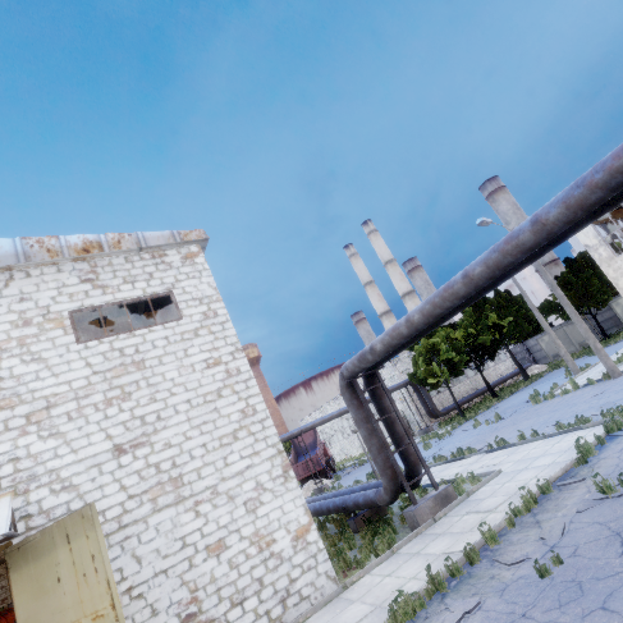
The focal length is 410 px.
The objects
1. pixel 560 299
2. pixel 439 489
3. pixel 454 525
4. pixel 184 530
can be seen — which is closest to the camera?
pixel 184 530

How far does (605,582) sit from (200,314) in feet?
36.2

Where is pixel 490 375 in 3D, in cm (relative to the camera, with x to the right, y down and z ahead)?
(2108, 745, 4811)

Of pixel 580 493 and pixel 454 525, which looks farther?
pixel 454 525

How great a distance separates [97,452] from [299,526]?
5.53 m

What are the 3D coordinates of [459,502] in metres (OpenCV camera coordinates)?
(4.61, 5.89, 12.81)

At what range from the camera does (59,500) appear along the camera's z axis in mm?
9416

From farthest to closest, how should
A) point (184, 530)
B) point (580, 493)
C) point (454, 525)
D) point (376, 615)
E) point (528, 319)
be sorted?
point (528, 319), point (454, 525), point (184, 530), point (580, 493), point (376, 615)

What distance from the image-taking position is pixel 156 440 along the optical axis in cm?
1075

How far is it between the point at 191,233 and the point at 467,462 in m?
14.9

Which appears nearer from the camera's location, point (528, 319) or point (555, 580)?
point (555, 580)

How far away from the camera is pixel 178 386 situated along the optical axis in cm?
1158

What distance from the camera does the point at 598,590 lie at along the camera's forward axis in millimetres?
5786

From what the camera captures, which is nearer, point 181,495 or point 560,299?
point 181,495

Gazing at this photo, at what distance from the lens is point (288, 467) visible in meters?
11.7

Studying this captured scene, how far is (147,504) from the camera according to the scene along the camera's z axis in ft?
32.9

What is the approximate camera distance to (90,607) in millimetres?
7624

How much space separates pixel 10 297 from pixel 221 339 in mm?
5658

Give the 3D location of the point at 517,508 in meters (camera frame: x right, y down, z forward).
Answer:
(4.80, 4.57, 9.61)

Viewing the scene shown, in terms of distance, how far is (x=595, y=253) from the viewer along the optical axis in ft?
78.4

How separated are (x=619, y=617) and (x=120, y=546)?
935 centimetres

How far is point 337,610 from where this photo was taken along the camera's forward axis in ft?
31.0

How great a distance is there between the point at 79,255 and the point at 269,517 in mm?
9069
